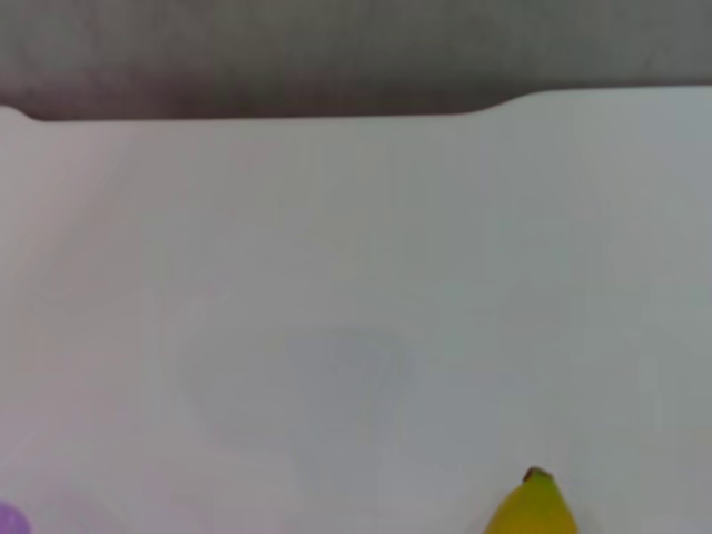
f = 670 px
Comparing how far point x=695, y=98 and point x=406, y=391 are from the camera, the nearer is point x=406, y=391.
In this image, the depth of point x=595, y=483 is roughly 10 in.
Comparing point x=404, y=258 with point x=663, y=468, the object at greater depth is point x=404, y=258.
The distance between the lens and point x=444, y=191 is 15 in.
